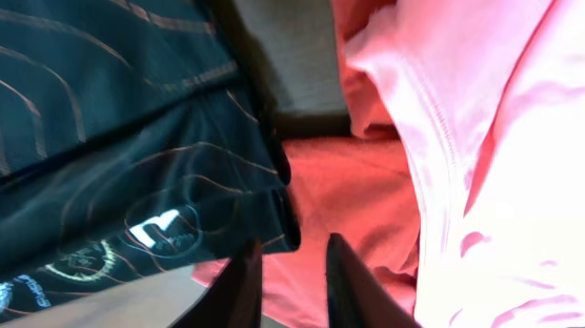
The distance from the fingertips to the navy garment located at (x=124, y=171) is 4.0 inches.
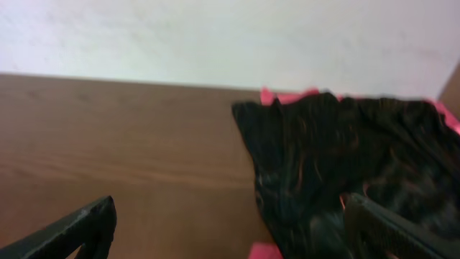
The distance from the fingertips to the navy garment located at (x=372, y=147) is 15.3 inches.
